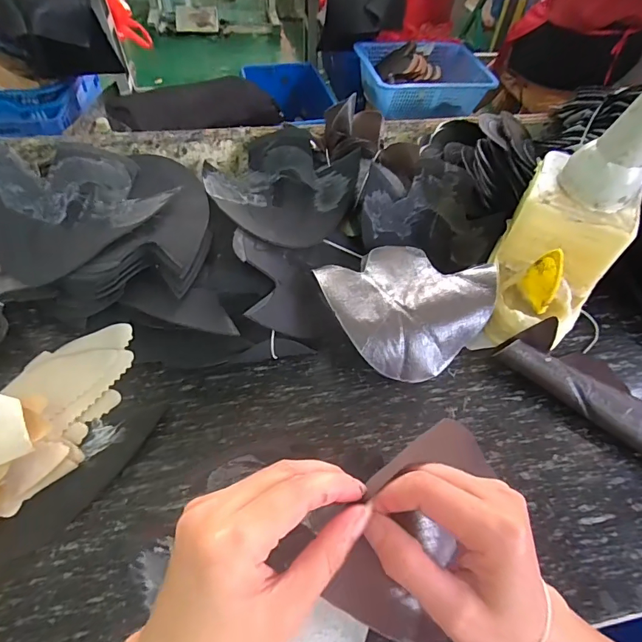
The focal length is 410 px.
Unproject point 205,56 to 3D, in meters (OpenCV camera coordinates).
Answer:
(-0.665, -1.525, 2.382)

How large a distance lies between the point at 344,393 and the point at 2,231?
0.38 metres

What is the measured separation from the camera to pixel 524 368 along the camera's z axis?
407mm

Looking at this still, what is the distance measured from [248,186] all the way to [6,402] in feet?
1.09

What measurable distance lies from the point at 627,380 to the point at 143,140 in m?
0.60

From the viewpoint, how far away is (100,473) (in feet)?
1.12

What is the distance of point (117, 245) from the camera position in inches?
15.98

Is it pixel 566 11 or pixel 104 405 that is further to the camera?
pixel 566 11

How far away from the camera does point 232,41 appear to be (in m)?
2.40

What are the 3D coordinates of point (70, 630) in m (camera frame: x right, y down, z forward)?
(-0.174, 0.214, 0.286)

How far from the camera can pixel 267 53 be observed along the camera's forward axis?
2.42 meters

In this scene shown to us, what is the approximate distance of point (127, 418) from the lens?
1.216 ft

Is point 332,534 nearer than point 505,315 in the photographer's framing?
Yes

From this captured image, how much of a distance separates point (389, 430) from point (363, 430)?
0.080ft

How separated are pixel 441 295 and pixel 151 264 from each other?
0.949ft

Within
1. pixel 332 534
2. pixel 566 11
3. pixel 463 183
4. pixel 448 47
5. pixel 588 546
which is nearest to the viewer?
pixel 332 534

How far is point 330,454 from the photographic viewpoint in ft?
1.19

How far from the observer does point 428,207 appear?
0.48m

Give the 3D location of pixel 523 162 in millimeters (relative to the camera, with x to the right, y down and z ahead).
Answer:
(242, -190, 492)

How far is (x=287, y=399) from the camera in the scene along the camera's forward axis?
15.55 inches

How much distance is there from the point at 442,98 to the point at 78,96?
1.34 meters

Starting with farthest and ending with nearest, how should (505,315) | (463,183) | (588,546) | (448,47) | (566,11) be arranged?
(448,47), (566,11), (463,183), (505,315), (588,546)

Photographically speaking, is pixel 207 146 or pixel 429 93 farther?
pixel 429 93
